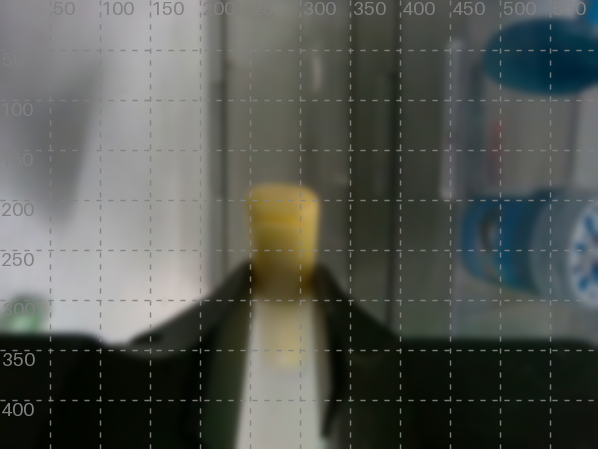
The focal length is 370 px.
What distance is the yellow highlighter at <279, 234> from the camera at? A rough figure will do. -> 12 cm
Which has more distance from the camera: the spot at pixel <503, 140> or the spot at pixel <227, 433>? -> the spot at pixel <503, 140>
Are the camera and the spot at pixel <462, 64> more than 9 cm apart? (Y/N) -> Y
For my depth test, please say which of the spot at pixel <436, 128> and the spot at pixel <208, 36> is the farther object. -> the spot at pixel <208, 36>
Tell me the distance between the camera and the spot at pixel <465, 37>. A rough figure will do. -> 18 cm
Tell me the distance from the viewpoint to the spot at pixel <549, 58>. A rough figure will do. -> 19 cm
